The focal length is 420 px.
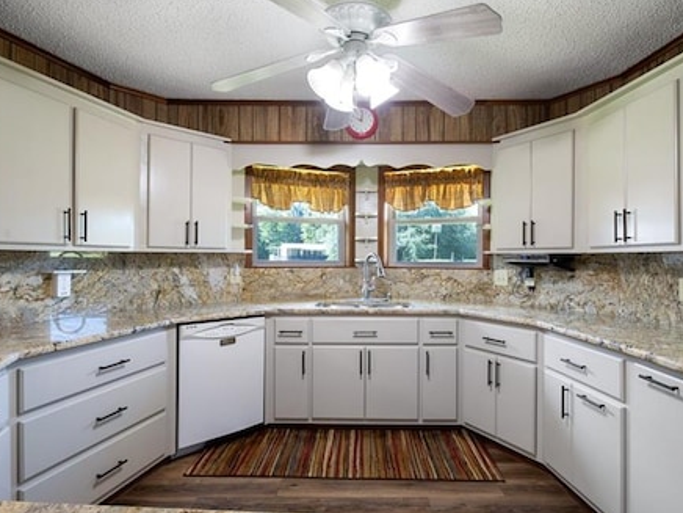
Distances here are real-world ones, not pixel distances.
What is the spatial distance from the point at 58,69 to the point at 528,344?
10.9ft

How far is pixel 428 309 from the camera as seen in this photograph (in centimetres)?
290

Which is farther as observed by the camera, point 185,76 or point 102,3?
point 185,76

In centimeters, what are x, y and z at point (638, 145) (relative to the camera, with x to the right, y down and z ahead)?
(153, -57, 205)

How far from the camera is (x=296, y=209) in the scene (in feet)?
12.0

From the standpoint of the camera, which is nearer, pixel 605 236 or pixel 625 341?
pixel 625 341

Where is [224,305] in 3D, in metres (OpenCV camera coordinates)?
(-0.89, 0.37, 3.29)

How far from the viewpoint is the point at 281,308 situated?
2998mm

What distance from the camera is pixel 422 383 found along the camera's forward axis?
2.92 meters

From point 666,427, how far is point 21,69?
3.16m

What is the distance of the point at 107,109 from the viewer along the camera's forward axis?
99.8 inches

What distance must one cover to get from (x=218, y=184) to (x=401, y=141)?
1443 millimetres

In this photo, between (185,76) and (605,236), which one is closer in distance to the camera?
(605,236)

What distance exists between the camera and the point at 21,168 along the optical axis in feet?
6.82

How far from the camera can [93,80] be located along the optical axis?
9.46ft

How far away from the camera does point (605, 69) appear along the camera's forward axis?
8.41 ft

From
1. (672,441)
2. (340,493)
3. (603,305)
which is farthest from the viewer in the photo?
(603,305)

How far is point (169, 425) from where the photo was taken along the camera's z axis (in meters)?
2.62

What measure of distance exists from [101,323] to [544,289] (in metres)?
2.92

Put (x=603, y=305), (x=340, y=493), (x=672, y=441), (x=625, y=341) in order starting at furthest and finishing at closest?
(x=603, y=305) > (x=340, y=493) > (x=625, y=341) > (x=672, y=441)

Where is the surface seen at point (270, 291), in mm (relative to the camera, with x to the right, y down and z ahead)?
(-585, 286, 3555)

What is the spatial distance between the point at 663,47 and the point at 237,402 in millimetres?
3371

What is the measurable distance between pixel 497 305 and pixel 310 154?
1.89m
